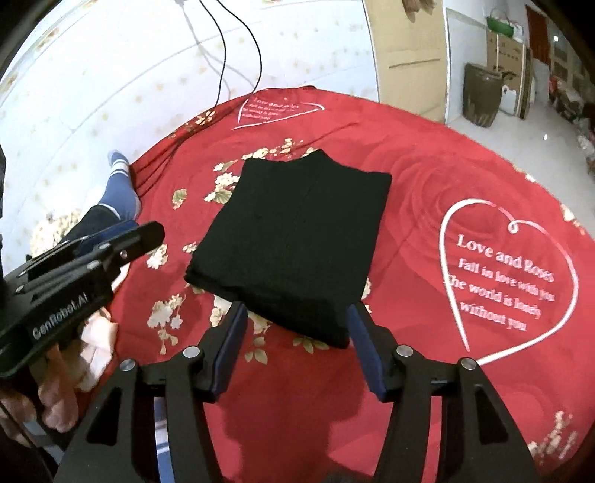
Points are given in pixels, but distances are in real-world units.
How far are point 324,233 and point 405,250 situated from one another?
8.6 cm

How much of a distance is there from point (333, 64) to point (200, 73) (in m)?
0.45

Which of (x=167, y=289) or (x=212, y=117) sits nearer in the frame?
(x=167, y=289)

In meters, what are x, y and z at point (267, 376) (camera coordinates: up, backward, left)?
(-0.116, -0.182, 0.026)

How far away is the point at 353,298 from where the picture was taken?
18.1 cm

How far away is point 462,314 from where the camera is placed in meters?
0.16

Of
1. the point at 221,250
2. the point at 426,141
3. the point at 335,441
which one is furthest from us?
the point at 426,141

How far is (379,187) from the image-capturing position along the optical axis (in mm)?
239

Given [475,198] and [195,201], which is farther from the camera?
[195,201]

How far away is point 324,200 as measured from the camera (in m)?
0.24

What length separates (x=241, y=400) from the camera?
17.4 centimetres

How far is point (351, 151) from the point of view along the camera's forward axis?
31.4 cm

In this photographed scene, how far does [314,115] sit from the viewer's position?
16.38 inches

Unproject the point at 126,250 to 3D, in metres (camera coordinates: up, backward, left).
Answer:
(-0.001, -0.106, 0.098)

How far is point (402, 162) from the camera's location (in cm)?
27.5

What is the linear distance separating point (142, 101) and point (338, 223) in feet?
1.81

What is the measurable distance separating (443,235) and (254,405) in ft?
0.83

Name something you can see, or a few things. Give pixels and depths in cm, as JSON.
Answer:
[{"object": "bedspread", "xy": [427, 185], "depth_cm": 24.4}]
